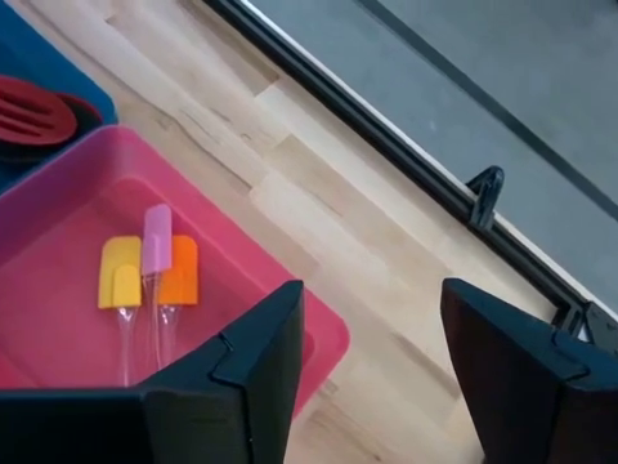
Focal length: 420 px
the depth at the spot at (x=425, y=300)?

40.8 centimetres

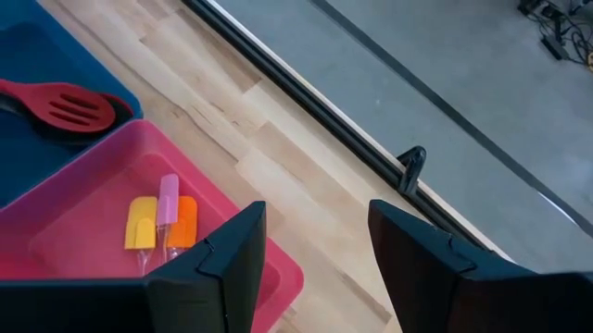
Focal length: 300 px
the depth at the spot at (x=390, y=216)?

9.1 centimetres

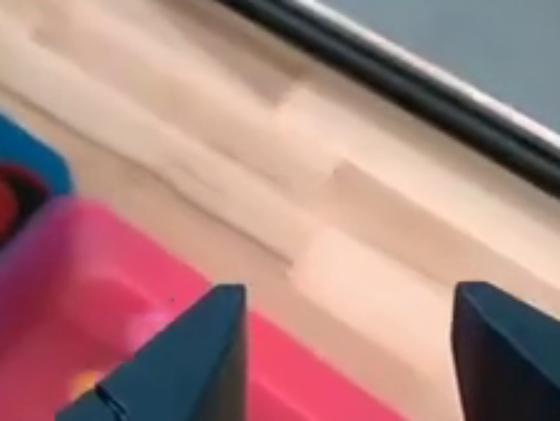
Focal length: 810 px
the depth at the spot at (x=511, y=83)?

157.1 centimetres

